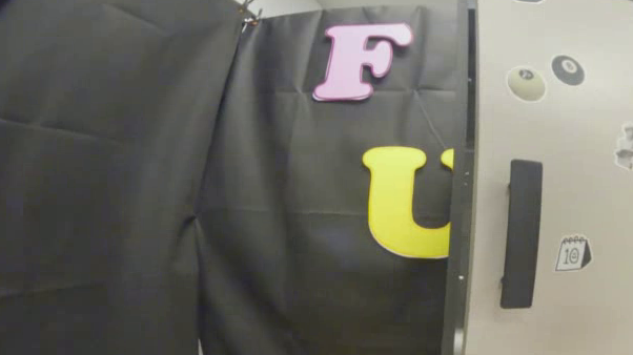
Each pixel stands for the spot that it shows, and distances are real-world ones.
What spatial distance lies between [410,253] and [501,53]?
0.593 metres

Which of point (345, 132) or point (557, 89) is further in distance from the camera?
point (345, 132)

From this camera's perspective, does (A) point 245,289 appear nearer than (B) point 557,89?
No

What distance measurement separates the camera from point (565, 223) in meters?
0.267

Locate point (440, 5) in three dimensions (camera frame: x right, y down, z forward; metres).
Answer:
(0.388, -0.743, 1.044)

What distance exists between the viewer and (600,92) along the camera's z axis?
0.901 ft

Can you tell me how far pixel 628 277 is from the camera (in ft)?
0.757

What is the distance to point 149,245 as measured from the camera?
84.0 cm

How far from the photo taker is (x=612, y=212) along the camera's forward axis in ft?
0.824

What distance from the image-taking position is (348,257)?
82.9 cm

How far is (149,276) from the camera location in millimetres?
814

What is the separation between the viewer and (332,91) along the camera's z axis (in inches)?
41.07

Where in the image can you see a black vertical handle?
(522, 232)

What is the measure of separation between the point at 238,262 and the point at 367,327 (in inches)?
16.69

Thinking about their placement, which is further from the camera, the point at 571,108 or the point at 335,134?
the point at 335,134

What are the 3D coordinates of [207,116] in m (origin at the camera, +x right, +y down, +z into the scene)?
(-0.374, -0.234, 1.076)

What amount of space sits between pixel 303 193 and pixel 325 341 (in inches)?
18.32

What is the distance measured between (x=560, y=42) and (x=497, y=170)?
0.700 ft
